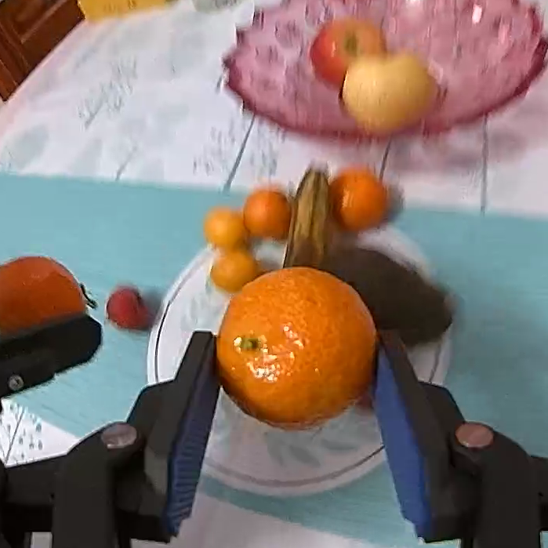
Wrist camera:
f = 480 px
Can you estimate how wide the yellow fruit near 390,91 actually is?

0.076m

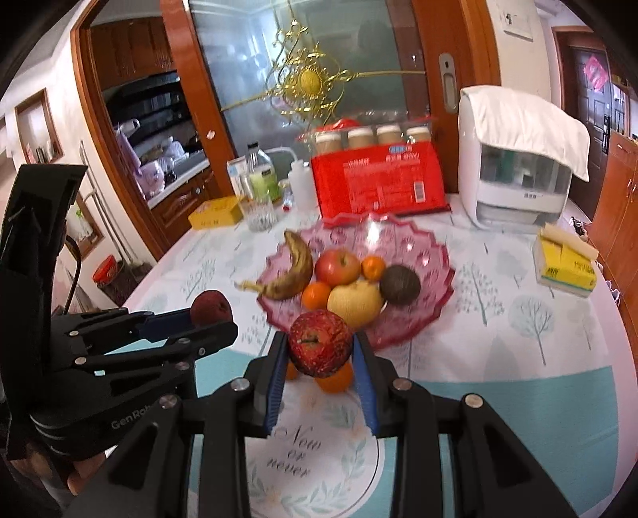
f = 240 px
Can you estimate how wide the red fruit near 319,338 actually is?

0.029m

